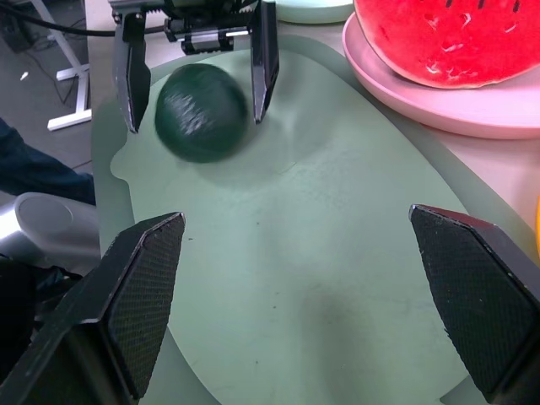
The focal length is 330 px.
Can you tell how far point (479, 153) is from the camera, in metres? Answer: 0.198 m.
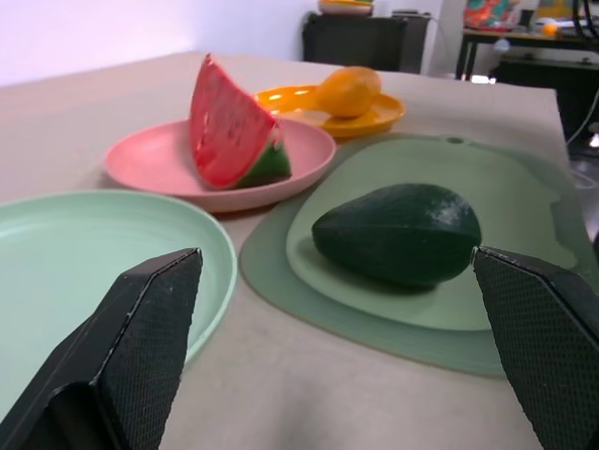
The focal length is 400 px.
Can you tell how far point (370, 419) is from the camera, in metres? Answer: 0.155 m.
